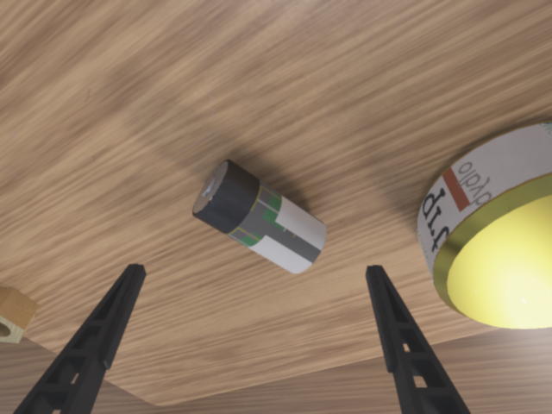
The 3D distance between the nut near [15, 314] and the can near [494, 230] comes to 244 millimetres.
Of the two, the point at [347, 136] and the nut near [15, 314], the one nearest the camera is the point at [347, 136].
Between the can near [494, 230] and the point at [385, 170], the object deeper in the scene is the point at [385, 170].
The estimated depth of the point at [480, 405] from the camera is 289 millimetres.
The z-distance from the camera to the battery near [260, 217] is 139 millimetres.
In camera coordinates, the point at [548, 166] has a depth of 113 millimetres.
